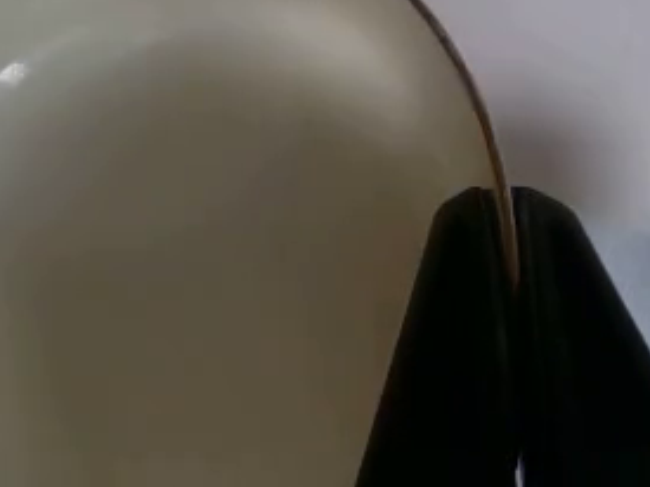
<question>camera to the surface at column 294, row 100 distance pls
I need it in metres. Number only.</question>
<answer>0.166</answer>
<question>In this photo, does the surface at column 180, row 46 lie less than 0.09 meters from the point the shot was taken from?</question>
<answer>No</answer>
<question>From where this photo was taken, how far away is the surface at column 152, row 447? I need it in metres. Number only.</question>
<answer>0.174</answer>
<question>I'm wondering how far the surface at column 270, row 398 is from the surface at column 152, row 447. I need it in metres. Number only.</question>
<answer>0.029</answer>
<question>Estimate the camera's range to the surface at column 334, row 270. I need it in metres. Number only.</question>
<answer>0.163</answer>
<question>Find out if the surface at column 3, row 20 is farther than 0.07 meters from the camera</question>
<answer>Yes</answer>
